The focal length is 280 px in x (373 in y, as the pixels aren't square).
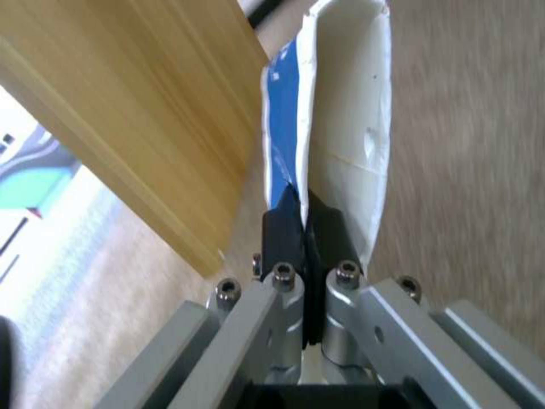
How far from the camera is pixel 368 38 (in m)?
0.117

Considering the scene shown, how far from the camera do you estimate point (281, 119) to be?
142 mm

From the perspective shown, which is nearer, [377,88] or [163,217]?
[377,88]

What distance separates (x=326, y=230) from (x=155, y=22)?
370 millimetres

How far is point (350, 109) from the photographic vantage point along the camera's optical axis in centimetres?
13.0

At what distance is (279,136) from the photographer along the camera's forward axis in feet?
0.479

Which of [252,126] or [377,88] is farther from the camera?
[252,126]

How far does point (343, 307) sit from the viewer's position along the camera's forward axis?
90 millimetres

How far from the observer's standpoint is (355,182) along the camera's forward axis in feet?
0.438

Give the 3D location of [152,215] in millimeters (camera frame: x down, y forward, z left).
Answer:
(10, 329, 144)

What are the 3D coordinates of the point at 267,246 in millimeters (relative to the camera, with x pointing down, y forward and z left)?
(12, 108, 2)

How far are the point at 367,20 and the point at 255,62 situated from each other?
0.483 meters

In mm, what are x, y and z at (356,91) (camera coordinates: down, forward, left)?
(-39, 126, -38)

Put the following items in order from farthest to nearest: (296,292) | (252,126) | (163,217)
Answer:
(252,126) → (163,217) → (296,292)

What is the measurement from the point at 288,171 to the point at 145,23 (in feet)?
1.070

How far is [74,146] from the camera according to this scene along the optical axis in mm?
278

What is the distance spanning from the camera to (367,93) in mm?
124

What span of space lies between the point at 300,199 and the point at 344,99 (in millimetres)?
42

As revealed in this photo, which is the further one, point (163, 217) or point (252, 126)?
point (252, 126)

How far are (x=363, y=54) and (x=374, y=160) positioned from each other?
0.116 feet

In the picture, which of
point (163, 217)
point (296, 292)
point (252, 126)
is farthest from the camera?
point (252, 126)

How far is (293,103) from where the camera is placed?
12.7 centimetres
